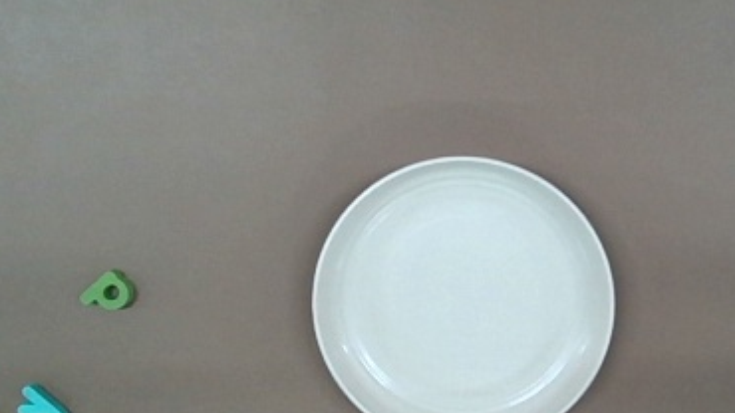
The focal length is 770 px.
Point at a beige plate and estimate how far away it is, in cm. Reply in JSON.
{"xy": [461, 302], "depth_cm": 52.6}
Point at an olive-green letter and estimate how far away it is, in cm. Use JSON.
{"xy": [106, 290], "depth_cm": 52.9}
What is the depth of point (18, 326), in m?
0.539
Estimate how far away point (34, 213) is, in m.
0.524
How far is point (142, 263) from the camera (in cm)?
52.9
